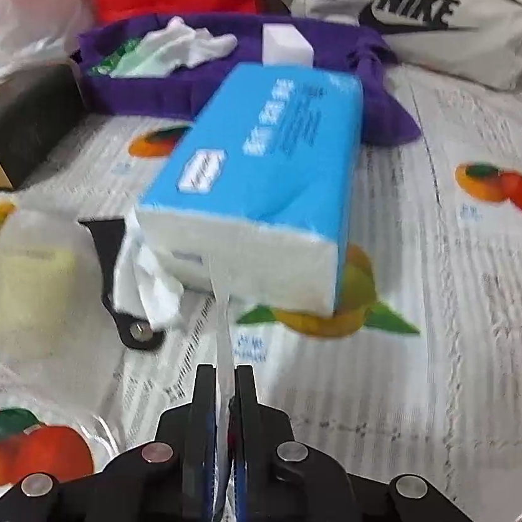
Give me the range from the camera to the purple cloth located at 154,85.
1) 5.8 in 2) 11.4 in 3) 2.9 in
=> 2
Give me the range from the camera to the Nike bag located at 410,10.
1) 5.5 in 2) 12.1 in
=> 2
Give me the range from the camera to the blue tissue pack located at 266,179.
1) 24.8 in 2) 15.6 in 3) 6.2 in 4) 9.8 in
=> 3
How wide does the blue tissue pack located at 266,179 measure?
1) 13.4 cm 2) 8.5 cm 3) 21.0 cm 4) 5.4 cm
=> 2
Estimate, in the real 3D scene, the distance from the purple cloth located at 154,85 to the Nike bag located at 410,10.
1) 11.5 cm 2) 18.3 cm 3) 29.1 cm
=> 3
